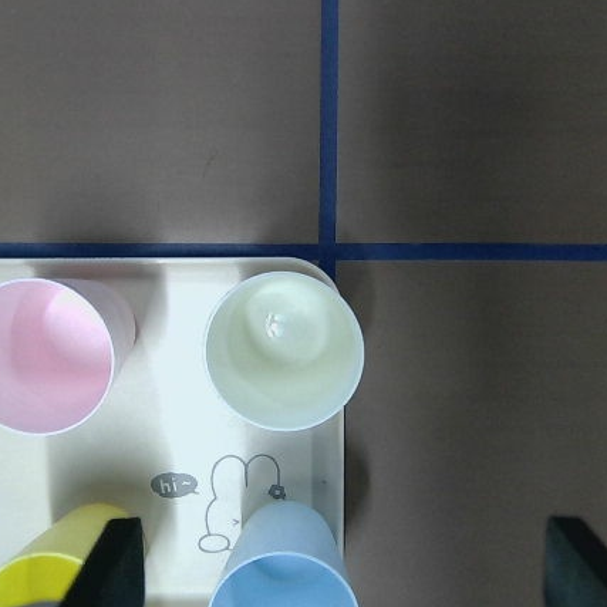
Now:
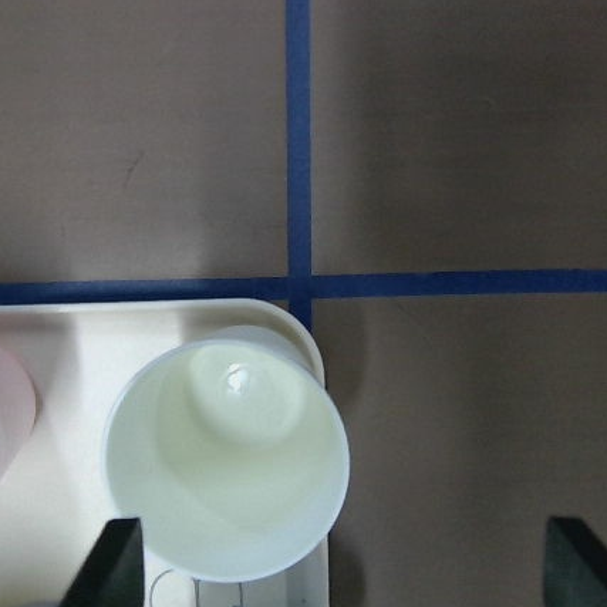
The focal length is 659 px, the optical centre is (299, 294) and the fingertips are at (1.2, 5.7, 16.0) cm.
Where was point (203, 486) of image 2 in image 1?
[259, 382]
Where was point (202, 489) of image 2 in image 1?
[258, 383]
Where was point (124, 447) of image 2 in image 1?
[213, 348]
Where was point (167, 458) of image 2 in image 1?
[236, 364]
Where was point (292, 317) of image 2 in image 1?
[321, 271]
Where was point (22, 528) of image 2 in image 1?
[120, 421]
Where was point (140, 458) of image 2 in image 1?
[221, 358]
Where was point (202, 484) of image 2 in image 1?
[258, 380]
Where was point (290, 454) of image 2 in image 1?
[318, 369]
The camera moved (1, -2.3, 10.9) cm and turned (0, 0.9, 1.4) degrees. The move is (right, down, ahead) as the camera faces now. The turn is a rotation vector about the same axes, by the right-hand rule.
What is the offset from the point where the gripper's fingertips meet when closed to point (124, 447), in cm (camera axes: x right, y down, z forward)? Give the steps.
Match in image 1: (213, 348)
Lens distortion: small
Corrected for the turn = (213, 348) rotated by (0, -0.9, -1.4) degrees = (204, 350)
Parallax in y = 350 - 447 = -97 px
Pixels from centre = 350 - 294 = 56 px
Depth = (focal length * move down - pixels from centre * move ahead) / parallax = (659 * (-2.3) - 56 * 10.9) / (-97) = (-1515.7 - 610.4) / (-97) = -2126.1 / (-97) = 21.9 cm
Right of the camera = (x - centre x) * depth / focal length = (124 - 299) * 21.9 / 659 = -5.8 cm
Down from the camera = (y - centre y) * depth / focal length = (447 - 294) * 21.9 / 659 = 5.1 cm
Offset = (right, down, depth) - fingertips = (-5.8, 5.1, 21.9) - (1.2, 5.7, 16.0) = (-7.0, -0.6, 5.9) cm
Between the fingers? no
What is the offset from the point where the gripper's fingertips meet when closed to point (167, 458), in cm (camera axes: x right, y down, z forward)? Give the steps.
Match in image 1: (236, 364)
Lens distortion: small
Corrected for the turn = (236, 364) rotated by (0, -0.9, -1.4) degrees = (227, 366)
Parallax in y = 366 - 458 = -92 px
Pixels from centre = 366 - 294 = 72 px
Depth = (focal length * move down - pixels from centre * move ahead) / parallax = (659 * (-2.3) - 72 * 10.9) / (-92) = (-1515.7 - 784.8) / (-92) = -2300.5 / (-92) = 25.0 cm
Right of the camera = (x - centre x) * depth / focal length = (167 - 299) * 25.0 / 659 = -5.0 cm
Down from the camera = (y - centre y) * depth / focal length = (458 - 294) * 25.0 / 659 = 6.2 cm
Offset = (right, down, depth) - fingertips = (-5.0, 6.2, 25.0) - (1.2, 5.7, 16.0) = (-6.2, 0.5, 9.0) cm
Between the fingers? no
